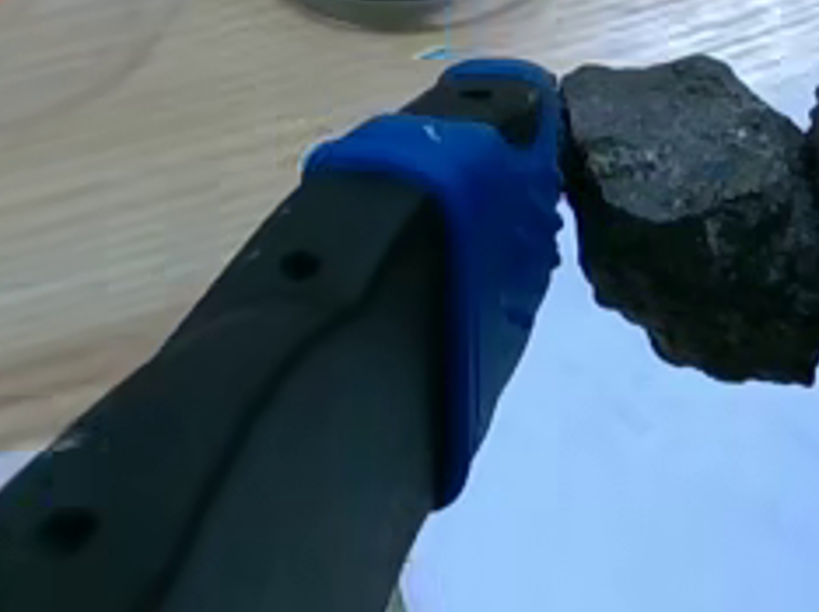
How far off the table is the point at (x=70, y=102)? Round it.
~0.00 meters
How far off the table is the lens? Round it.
~0.26 meters
